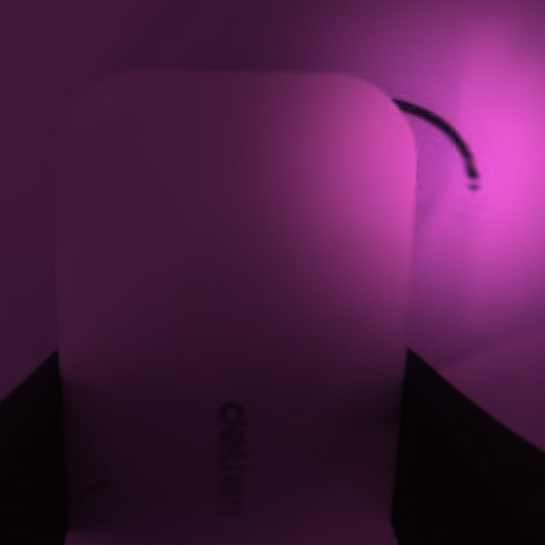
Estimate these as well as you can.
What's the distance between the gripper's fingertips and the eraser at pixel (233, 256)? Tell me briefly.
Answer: 1.5 inches, roughly.
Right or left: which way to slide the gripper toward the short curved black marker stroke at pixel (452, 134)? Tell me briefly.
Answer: Confirmed: right.
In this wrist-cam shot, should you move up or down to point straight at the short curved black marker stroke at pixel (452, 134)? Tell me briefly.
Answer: Up in the wrist-cam view.
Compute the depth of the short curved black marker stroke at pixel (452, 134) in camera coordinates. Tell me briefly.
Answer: It's about 5.1 inches away.
